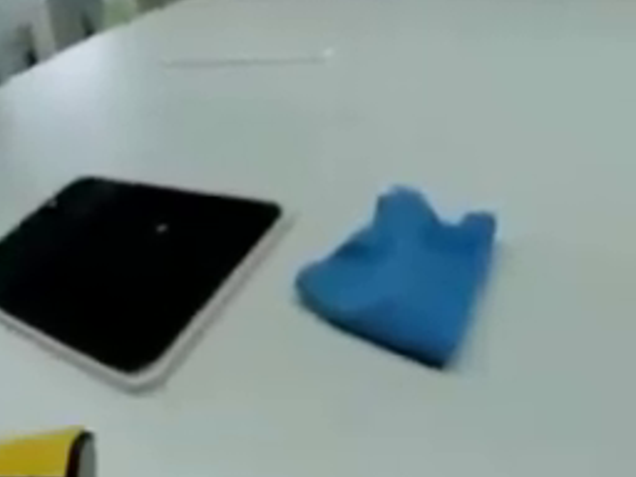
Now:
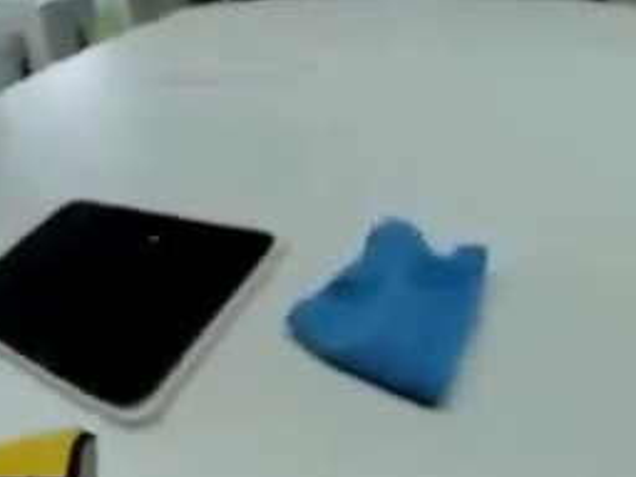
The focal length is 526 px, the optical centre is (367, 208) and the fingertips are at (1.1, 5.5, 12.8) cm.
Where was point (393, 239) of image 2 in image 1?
[402, 207]
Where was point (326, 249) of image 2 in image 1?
[334, 219]
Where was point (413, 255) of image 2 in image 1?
[422, 222]
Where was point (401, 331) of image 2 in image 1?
[409, 295]
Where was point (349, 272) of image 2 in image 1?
[358, 237]
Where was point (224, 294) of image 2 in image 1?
[231, 264]
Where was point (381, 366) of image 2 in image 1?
[389, 329]
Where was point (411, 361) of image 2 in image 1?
[419, 324]
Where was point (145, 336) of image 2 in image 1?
[151, 306]
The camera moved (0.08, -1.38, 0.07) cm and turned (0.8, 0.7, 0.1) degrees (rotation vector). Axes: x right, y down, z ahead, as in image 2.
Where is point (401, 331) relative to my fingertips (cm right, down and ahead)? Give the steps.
In image 1: (409, 295)
Lens distortion: small
Corrected for the turn = (409, 295) rotated by (-0.8, -0.7, -0.1) degrees = (403, 302)
Parallax in y = 302 - 331 = -29 px
Pixels from centre = 302 - 208 = 94 px
Depth = (focal length * move down - pixels from centre * move ahead) / parallax = (526 * (-1.38) - 94 * 0.07) / (-29) = (-725.88 - 6.58) / (-29) = -732.46 / (-29) = 25.3 cm
Right of the camera: about 1.6 cm
Down from the camera: about 6.1 cm
From the fingertips = (right, down, depth) - fingertips = (1.6, 6.1, 25.3) - (1.1, 5.5, 12.8) = (0.5, 0.6, 12.5) cm
Is that point where the fingertips would close? no
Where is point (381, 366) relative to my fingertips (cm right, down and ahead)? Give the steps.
In image 1: (389, 329)
Lens distortion: too large to triangulate
Depth: about 24.0 cm
Right of the camera: about 0.6 cm
Down from the camera: about 7.5 cm
From the fingertips = (right, down, depth) - fingertips = (0.6, 7.5, 24.0) - (1.1, 5.5, 12.8) = (-0.5, 2.0, 11.2) cm
Is that point where the fingertips would close? no
